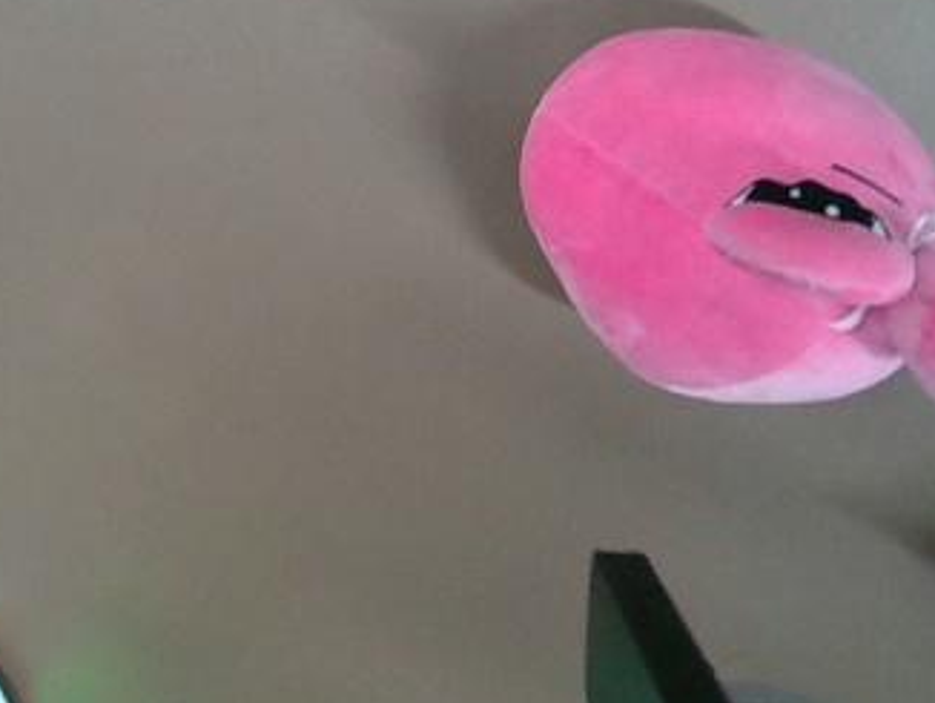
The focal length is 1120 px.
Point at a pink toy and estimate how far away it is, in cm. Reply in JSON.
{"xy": [741, 216], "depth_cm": 37.0}
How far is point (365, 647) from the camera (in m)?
0.624
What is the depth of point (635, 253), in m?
0.426
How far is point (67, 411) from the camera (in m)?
0.602
